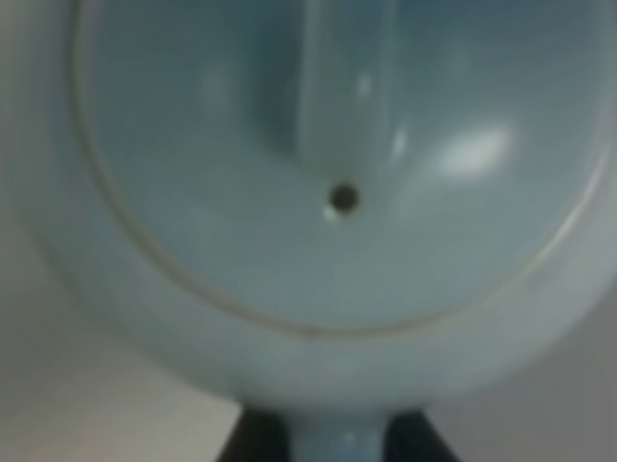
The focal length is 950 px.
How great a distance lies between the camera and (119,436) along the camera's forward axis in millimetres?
236

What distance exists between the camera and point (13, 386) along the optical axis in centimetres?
20.9

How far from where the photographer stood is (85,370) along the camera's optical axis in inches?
8.71

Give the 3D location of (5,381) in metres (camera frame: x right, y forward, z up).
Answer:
(-0.065, 0.207, -0.032)

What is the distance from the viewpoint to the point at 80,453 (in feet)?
0.751

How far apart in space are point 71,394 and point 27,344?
0.020 m

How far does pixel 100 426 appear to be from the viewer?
0.756ft

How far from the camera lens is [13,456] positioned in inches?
8.48

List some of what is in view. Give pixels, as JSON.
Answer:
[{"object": "teapot", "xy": [339, 100]}]

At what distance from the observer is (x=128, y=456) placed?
24.0 cm

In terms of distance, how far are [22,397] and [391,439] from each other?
0.128 metres

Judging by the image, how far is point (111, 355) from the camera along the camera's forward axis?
0.225 meters

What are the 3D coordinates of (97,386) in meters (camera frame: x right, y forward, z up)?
(-0.050, 0.225, -0.036)
